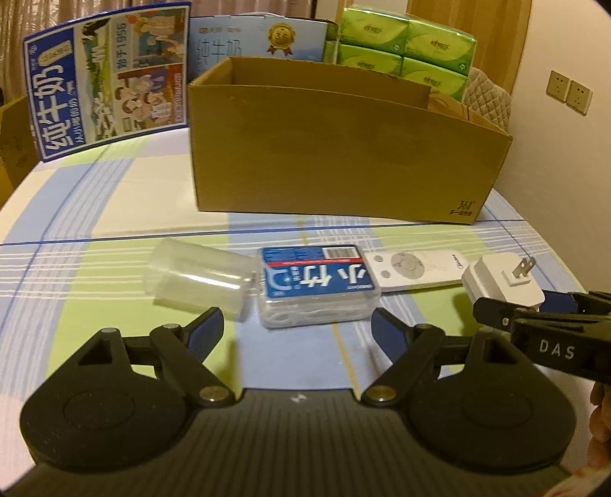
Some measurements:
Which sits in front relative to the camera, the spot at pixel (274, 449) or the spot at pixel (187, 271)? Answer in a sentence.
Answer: The nearer to the camera, of the spot at pixel (274, 449) and the spot at pixel (187, 271), is the spot at pixel (274, 449).
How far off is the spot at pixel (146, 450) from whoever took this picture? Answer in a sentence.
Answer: The camera is separated from the spot at pixel (146, 450) by 3.7cm.
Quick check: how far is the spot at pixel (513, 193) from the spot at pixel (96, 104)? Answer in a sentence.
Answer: The segment joining the spot at pixel (513, 193) and the spot at pixel (96, 104) has a length of 113.9cm.
